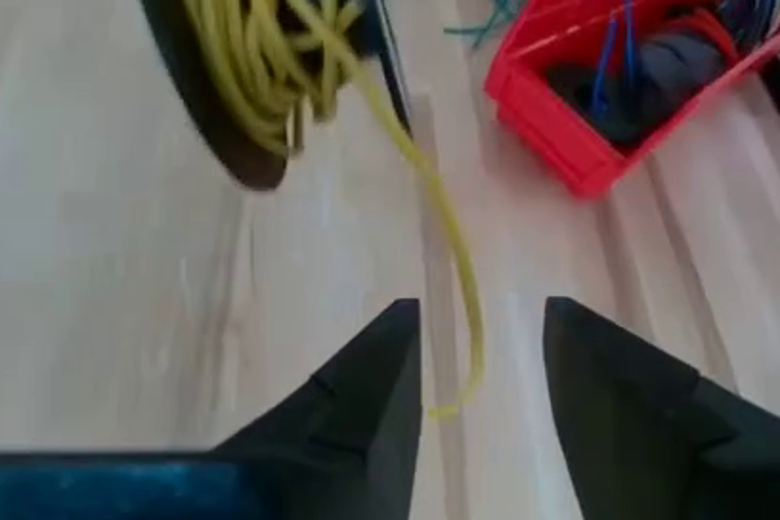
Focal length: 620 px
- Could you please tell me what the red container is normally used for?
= Storing small items
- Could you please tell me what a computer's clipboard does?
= It temporarily holds copied or cut data so that it can be pasted elsewhere.
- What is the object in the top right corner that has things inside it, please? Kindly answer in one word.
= Bin
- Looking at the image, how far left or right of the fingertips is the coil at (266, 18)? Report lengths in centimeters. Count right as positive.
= -3.8
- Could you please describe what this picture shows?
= A dark two-fingered gripper reaches over a pale wooden surface towards the loose end of a yellow cord wound on a dark holder, with a red bin of wires and other items nearby.
